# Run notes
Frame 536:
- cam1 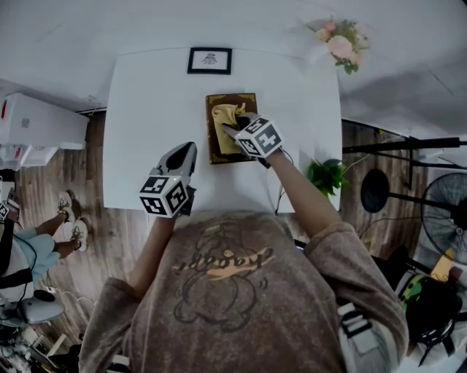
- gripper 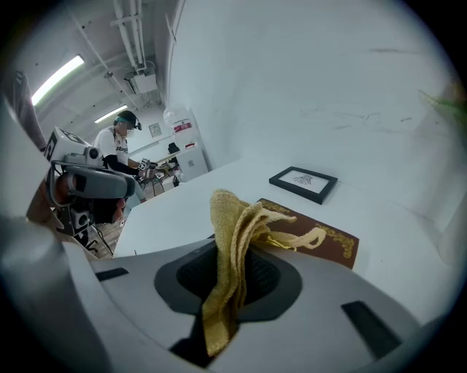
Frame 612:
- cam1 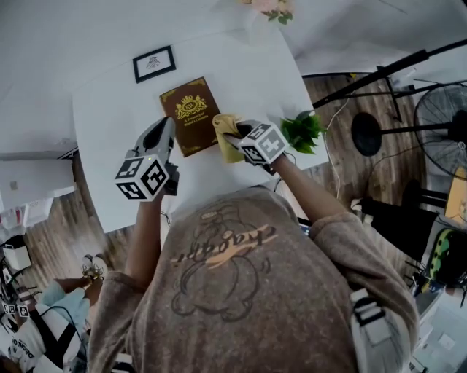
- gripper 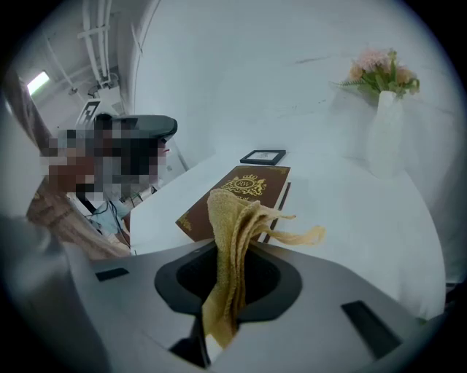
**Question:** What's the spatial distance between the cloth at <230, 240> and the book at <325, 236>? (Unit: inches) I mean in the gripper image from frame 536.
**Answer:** 4.3

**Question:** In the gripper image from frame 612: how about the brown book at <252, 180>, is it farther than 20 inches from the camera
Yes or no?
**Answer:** no

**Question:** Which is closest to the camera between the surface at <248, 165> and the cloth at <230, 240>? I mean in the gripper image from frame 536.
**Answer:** cloth at <230, 240>

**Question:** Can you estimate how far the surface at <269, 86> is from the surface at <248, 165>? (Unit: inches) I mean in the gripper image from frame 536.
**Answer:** 12.4

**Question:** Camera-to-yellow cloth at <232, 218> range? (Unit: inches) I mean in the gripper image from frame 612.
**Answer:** 3.5

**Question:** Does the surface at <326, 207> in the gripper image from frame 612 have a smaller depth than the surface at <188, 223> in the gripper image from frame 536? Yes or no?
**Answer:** yes

